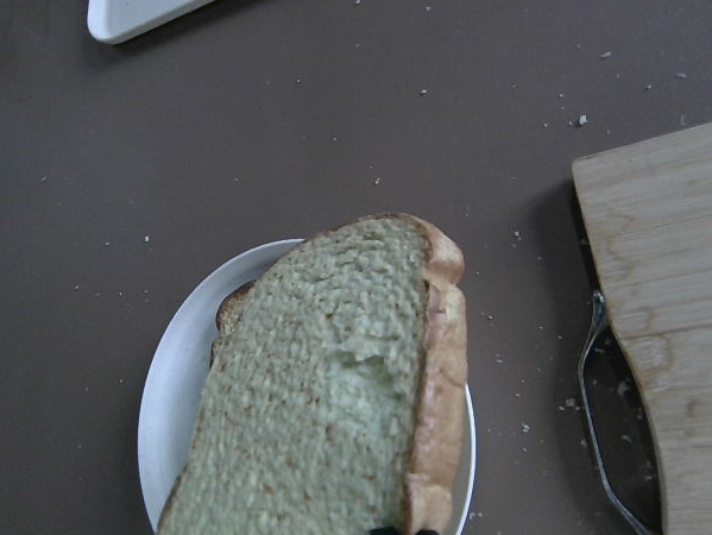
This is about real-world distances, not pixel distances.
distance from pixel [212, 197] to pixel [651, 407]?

Somewhere around 285 mm.

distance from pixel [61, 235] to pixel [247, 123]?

Somewhere around 188 mm.

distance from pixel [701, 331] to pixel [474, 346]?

Somewhere around 99 mm.

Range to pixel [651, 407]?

Around 221 mm.

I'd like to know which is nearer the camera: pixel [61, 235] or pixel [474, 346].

Pixel [474, 346].

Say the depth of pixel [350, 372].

Close to 164 mm.

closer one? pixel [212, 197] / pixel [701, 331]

Closer: pixel [701, 331]

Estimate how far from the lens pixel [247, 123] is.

The depth is 374 mm.

